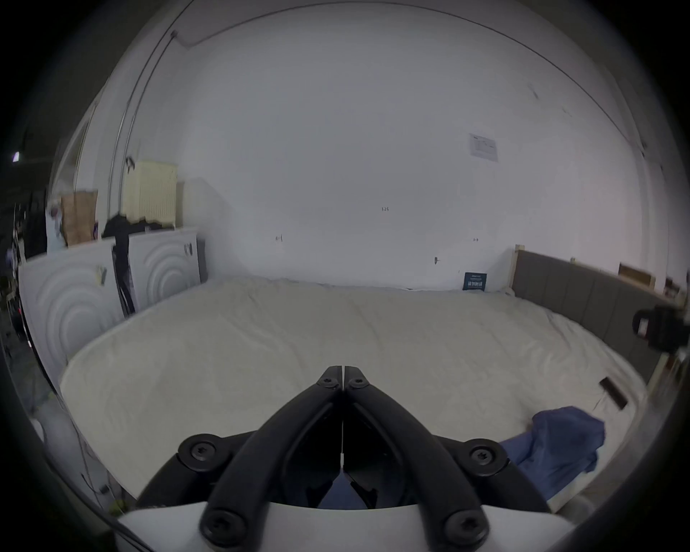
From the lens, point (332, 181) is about 44.1 inches away.
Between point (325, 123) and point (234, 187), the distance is 28.5 inches.
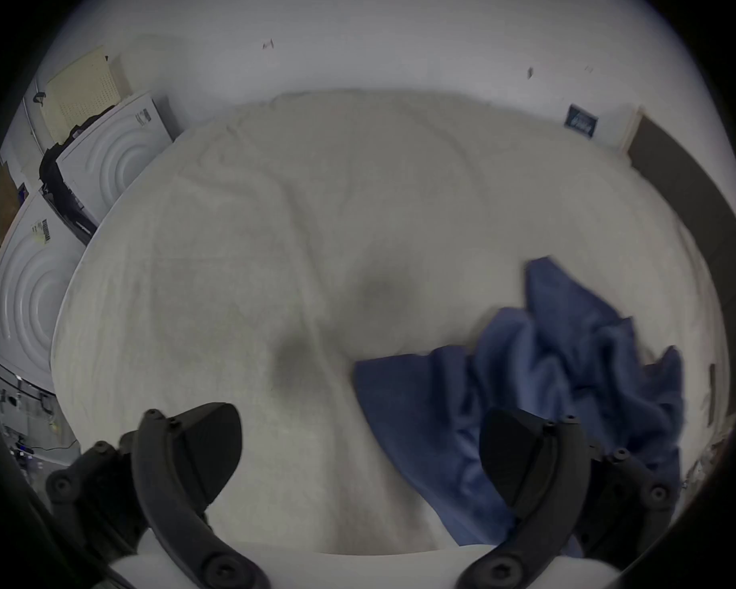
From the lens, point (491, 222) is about 8.5 inches away.
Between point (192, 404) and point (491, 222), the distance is 13.2 inches.
